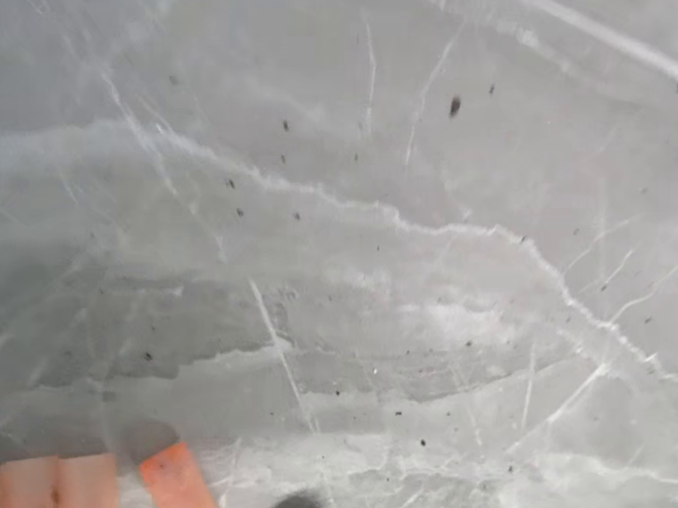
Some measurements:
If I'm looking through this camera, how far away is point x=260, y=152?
~0.215 meters
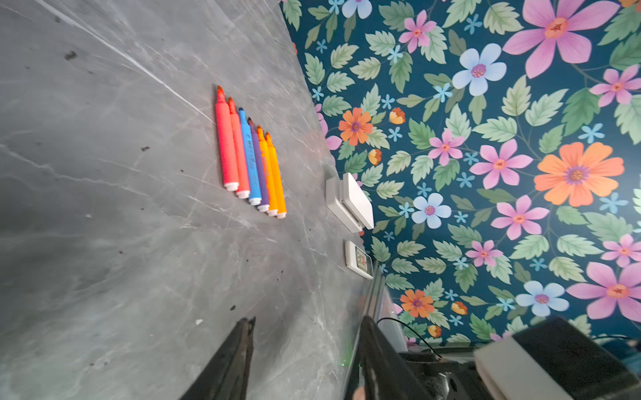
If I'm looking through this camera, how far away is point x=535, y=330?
~0.109 meters
